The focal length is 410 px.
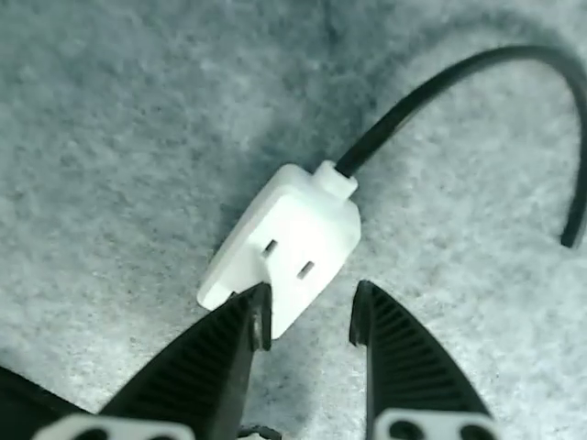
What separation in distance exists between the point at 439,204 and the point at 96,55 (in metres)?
0.100

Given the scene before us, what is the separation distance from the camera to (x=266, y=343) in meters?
0.115

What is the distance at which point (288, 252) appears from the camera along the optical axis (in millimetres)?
123

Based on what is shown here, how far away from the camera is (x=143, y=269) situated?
0.136 meters

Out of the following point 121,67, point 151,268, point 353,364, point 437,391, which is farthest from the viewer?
point 353,364

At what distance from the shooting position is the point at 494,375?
0.524ft

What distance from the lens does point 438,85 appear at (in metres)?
0.103

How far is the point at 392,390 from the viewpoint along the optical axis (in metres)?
0.084

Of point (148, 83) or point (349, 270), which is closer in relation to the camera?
point (148, 83)

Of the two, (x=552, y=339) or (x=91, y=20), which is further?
(x=552, y=339)

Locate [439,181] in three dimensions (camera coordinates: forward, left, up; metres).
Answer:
(0.116, -0.039, 0.011)

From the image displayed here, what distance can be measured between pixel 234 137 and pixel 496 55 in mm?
69

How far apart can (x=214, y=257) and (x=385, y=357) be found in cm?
6.5

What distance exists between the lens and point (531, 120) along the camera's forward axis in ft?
0.347

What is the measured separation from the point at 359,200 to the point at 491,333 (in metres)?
0.073

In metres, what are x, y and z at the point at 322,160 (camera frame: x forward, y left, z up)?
(0.117, -0.006, 0.017)

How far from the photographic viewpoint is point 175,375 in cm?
8.7

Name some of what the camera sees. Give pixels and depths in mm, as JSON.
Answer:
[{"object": "white outlet socket", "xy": [285, 238], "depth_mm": 120}]
